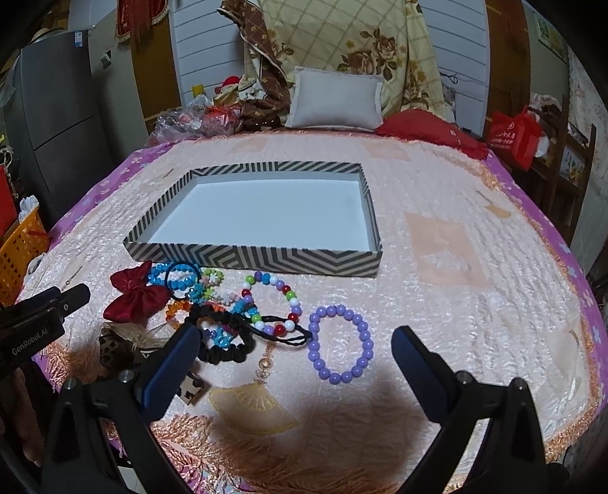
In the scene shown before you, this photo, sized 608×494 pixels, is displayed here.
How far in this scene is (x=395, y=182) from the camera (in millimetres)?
395

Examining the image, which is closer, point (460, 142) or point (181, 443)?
point (181, 443)

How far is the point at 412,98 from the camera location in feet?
2.544

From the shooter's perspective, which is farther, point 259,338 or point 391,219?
point 391,219

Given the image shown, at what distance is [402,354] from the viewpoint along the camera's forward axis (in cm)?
9.2

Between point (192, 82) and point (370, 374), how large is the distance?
1521mm

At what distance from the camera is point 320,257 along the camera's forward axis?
22.4 centimetres

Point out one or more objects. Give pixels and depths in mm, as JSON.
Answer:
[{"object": "pillow", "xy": [334, 101], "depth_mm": 811}, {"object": "bed", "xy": [437, 236], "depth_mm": 280}]

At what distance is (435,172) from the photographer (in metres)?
0.429

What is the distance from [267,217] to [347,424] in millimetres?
272

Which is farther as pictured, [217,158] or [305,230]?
[217,158]

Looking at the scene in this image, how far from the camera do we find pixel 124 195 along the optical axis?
474mm

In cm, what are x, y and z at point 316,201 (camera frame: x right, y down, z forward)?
(3.5, -9.0, 34.8)

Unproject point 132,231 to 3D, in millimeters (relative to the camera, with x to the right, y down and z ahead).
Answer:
(-236, -42, 279)

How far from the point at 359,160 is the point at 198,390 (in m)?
0.512

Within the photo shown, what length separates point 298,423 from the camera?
5.63 inches

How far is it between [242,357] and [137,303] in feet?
0.439

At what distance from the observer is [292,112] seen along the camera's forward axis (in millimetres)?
869
